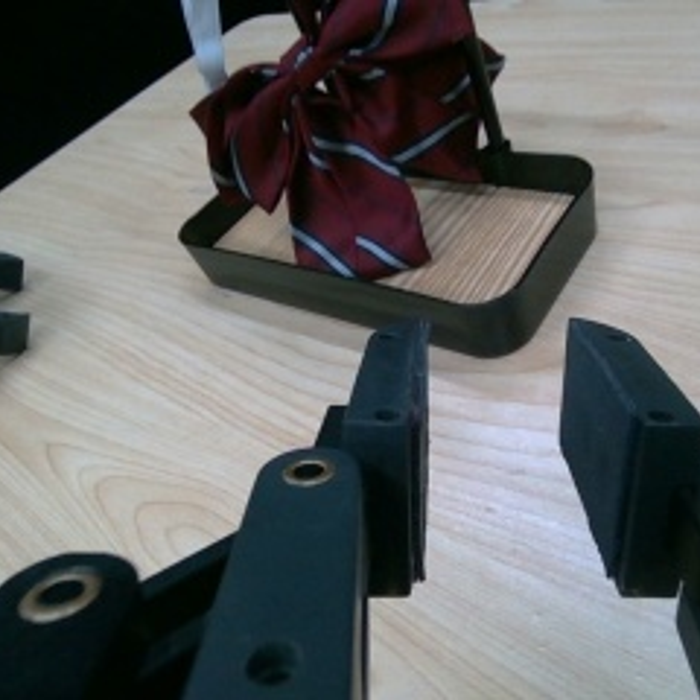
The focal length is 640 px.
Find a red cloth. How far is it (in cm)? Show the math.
Location: (339, 118)
Edge pixels: (208, 140), (476, 140)
Span in pixels = 476 − 208 = 268 px
Real span ≈ 11.7 cm
Depth = focal length × real span / span in pixels = 640 × 11.7 / 268 = 27.9 cm
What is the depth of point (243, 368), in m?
0.287
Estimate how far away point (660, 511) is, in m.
0.078
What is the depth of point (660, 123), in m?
0.330
